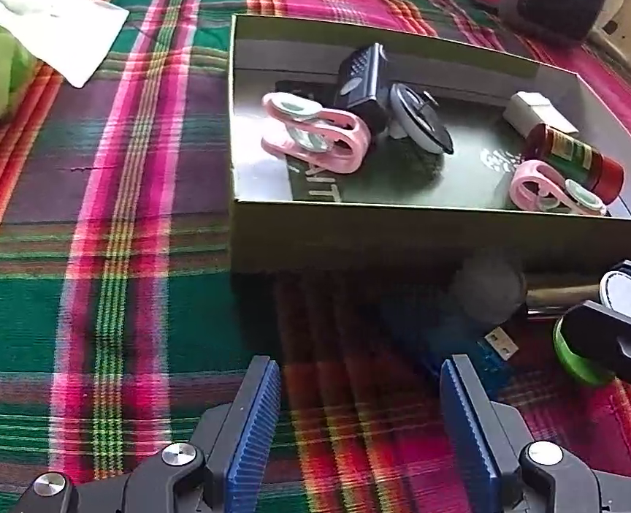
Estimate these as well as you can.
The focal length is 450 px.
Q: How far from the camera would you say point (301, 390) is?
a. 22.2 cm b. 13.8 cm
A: b
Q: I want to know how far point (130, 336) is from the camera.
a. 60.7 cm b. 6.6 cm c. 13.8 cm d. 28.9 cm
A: c
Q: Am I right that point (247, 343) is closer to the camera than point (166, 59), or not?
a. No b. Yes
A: b
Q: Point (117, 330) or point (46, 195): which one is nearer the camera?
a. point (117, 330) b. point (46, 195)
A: a
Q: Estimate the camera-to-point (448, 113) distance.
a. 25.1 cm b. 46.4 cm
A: a
